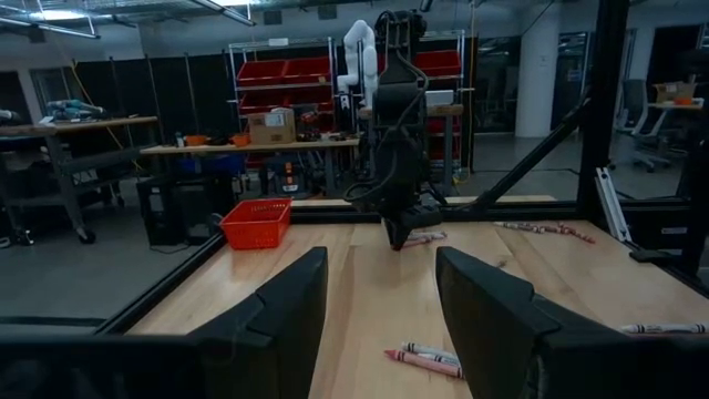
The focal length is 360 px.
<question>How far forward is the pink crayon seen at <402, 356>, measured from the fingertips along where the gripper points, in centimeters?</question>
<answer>20.0 cm.</answer>
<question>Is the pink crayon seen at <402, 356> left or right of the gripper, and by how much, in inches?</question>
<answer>1.4 in to the right.</answer>
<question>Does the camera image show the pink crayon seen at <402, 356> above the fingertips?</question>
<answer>No.</answer>
